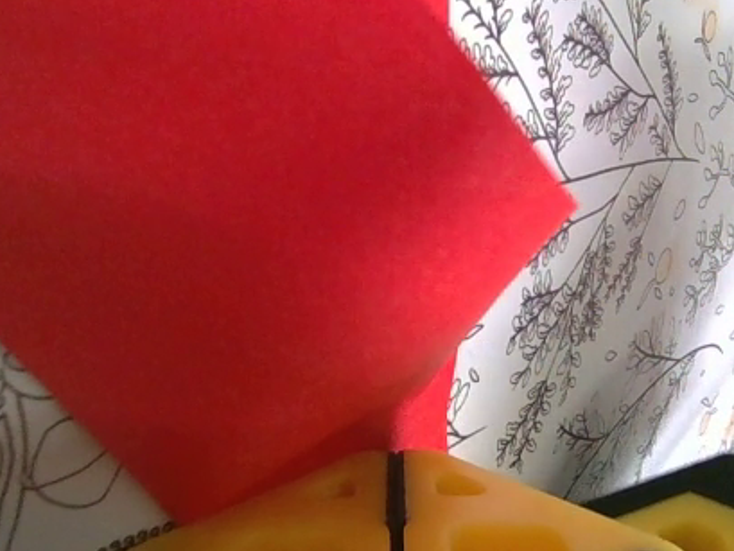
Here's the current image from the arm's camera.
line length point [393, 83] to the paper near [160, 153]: 3 cm
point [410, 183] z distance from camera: 8 cm
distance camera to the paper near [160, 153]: 6 cm
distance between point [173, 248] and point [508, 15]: 6 cm
